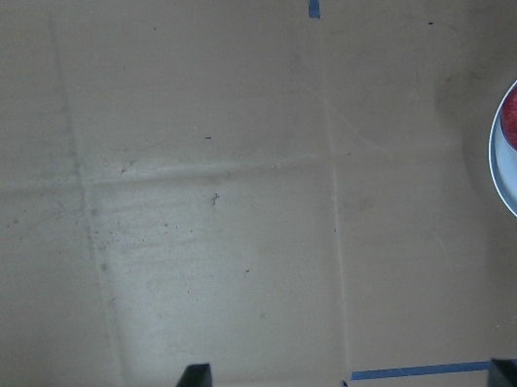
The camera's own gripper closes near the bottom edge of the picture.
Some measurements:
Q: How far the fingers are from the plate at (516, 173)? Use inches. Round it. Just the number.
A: 14
